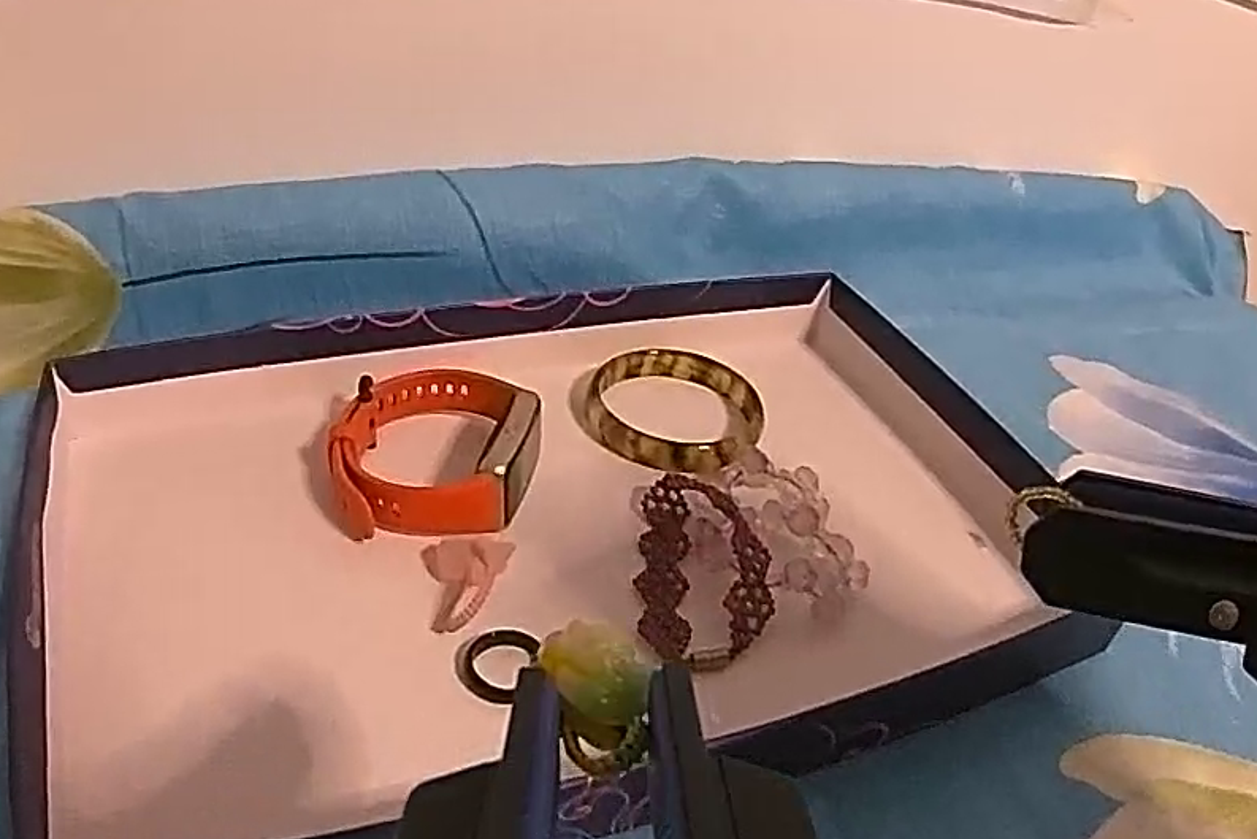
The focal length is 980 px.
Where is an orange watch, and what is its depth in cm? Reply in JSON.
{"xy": [371, 506], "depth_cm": 27.2}
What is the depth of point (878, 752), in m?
0.237
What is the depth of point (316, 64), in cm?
35.1
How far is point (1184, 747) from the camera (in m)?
0.242
